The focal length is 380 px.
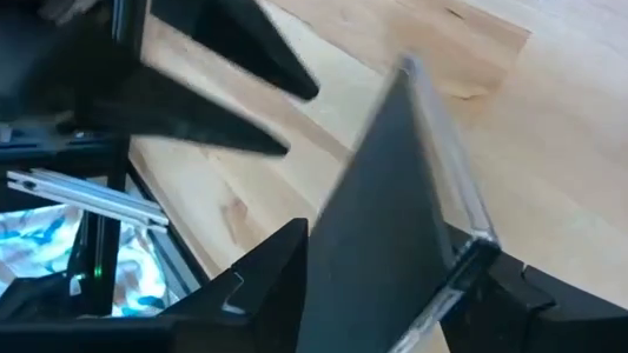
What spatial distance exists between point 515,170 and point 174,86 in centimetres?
13.0

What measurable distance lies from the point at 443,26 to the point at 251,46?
0.084 meters

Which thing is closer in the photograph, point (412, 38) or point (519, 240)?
point (519, 240)

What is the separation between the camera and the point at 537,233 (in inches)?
5.74

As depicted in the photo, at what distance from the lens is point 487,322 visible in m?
0.069

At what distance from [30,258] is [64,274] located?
2647mm

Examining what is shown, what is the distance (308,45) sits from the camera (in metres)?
0.227

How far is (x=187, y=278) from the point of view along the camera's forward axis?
0.385m

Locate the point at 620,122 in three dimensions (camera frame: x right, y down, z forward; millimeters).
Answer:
(103, -18, 123)

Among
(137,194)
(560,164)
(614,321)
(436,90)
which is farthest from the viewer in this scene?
(137,194)

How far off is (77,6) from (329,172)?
0.145 meters

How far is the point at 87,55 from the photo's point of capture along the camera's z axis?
109 millimetres

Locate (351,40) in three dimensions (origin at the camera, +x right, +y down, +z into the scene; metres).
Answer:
(0.020, -0.072, 0.203)

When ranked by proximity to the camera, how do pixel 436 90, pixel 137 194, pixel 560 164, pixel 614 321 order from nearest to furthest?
pixel 614 321, pixel 560 164, pixel 436 90, pixel 137 194

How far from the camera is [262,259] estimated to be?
80 mm

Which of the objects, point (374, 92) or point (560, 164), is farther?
point (374, 92)

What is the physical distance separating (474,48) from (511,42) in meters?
0.015

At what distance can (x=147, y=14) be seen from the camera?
0.381 meters

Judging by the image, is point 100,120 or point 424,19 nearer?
point 100,120

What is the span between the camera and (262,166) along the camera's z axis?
10.83 inches

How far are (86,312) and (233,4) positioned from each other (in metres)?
0.581

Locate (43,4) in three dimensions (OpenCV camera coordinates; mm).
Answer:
(-72, -46, 106)

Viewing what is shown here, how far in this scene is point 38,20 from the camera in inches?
4.11
